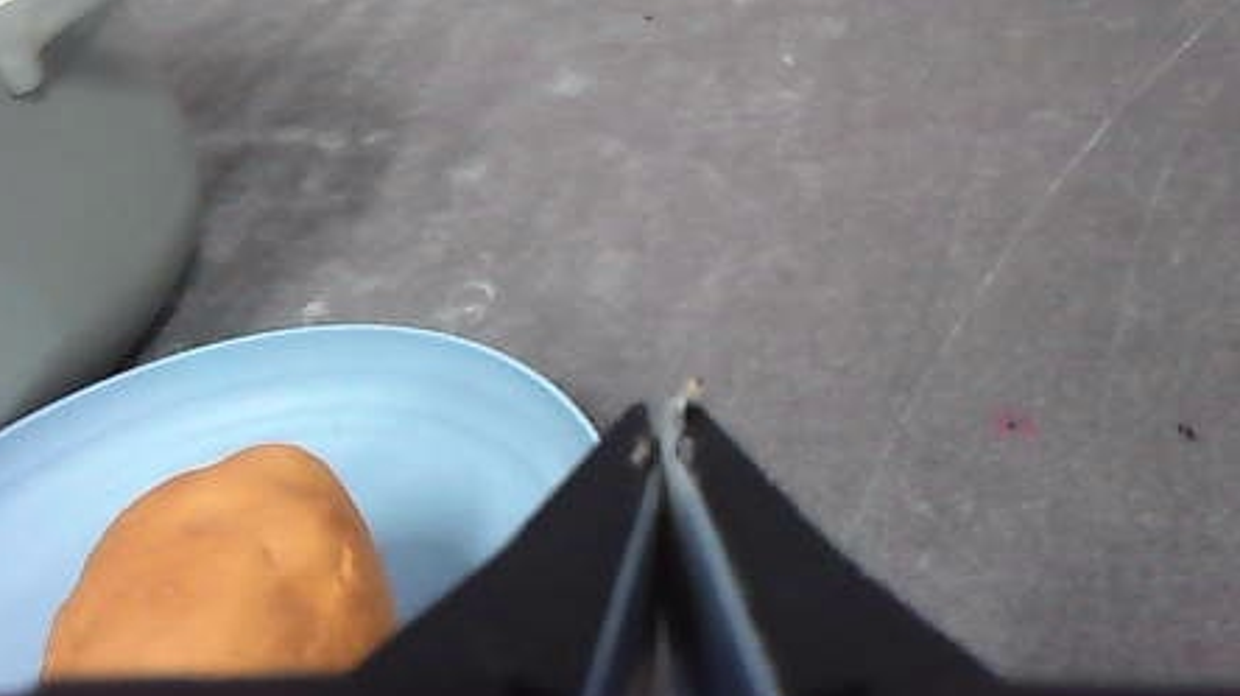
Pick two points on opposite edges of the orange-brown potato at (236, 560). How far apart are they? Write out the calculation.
Actual size ≈ 5.2 cm
Opposite edges: (88, 563), (379, 558)
Size in pixels = √((379 - 88)² + (563 - 558)²) = 291 px
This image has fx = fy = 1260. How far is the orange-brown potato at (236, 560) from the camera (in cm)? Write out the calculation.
Depth = focal length × actual size / size in pixels = 1260 × 5.2 / 291 = 22.5 cm
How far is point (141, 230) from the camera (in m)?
0.358
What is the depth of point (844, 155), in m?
0.400
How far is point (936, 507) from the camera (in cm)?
27.6
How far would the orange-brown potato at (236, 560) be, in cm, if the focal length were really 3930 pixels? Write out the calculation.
Depth = focal length × actual size / size in pixels = 3930 × 5.2 / 291 = 70.2 cm
